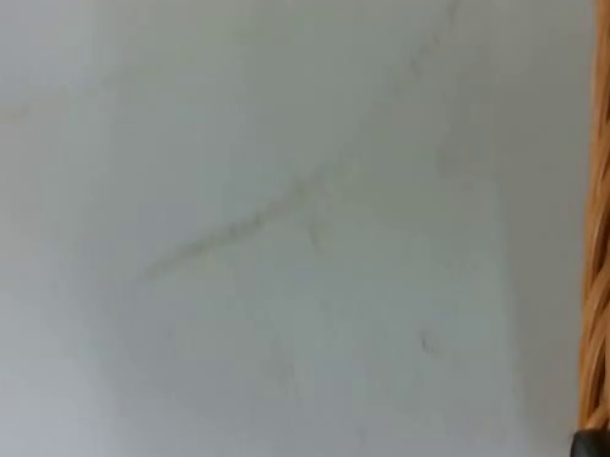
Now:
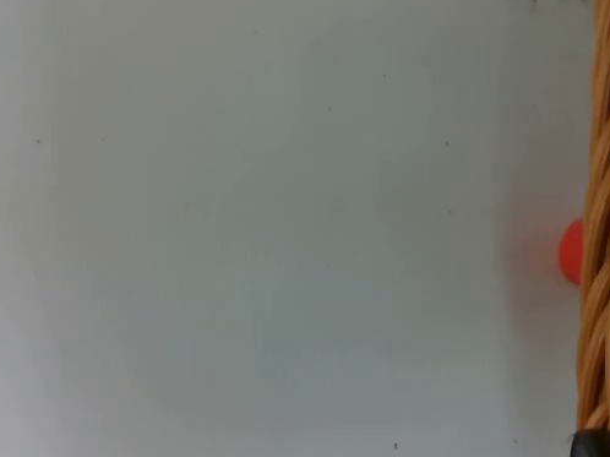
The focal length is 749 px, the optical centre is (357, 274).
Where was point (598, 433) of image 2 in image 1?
on the gripper
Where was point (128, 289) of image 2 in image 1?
out of view
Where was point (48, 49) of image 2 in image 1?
out of view
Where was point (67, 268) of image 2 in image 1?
out of view
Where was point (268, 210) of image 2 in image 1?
out of view
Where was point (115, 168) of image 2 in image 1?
out of view
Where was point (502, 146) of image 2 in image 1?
out of view
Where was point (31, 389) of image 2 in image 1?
out of view
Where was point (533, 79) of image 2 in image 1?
out of view
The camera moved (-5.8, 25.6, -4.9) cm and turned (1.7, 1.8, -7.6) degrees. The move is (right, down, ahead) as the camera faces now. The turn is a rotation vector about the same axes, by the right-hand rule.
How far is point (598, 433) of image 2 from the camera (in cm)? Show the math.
Match in image 1: it moves with the camera, so can't triangulate
Depth ≈ 13.5 cm
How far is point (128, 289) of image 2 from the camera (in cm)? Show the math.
Match in image 1: out of view, so can't triangulate
Depth ≈ 25.0 cm
